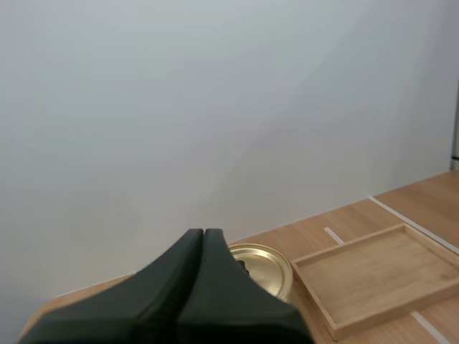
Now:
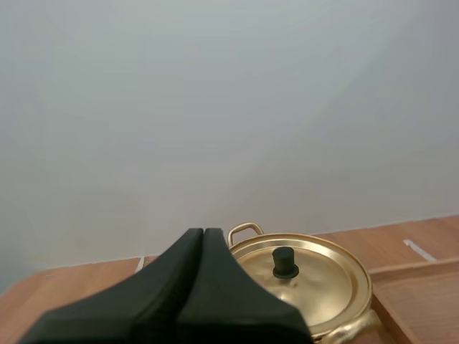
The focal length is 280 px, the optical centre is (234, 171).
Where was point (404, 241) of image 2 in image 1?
[324, 228]
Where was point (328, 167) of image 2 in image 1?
[267, 183]
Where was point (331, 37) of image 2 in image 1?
[257, 91]
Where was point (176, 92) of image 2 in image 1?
[142, 147]
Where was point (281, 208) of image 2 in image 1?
[236, 217]
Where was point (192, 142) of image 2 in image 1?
[161, 182]
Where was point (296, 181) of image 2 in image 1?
[244, 197]
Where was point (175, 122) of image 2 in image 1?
[145, 168]
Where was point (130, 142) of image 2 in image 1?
[111, 188]
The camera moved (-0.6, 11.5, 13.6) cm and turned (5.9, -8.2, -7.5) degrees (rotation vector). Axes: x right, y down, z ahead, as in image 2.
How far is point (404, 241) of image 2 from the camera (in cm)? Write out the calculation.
Same point in image 1: (324, 228)
Lens distortion: small
With the camera's turn undone = (324, 228) rotated by (-5.9, 8.2, 7.5) degrees = (363, 278)
Parallax in x = 363 − 404 = -41 px
Pixels from centre = 363 − 234 = 129 px
Depth = (focal length × move right − pixels from centre × move ahead) ÷ parallax = (280 × (-0.6) − 129 × 13.6) ÷ (-41) = (-168 − 1754.4) ÷ (-41) = -1922.4 ÷ (-41) = 46.9 cm
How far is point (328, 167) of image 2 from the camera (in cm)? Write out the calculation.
Same point in image 1: (267, 183)
Lens distortion: small
With the camera's turn undone = (267, 183) rotated by (-5.9, 8.2, 7.5) degrees = (305, 220)
Parallax in y = 220 − 167 = 53 px
Pixels from centre = 220 − 171 = 49 px
Depth = (focal length × move down − pixels from centre × move ahead) ÷ parallax = (280 × 11.5 − 49 × 13.6) ÷ 53 = (3220 − 666.4) ÷ 53 = 2553.6 ÷ 53 = 48.2 cm
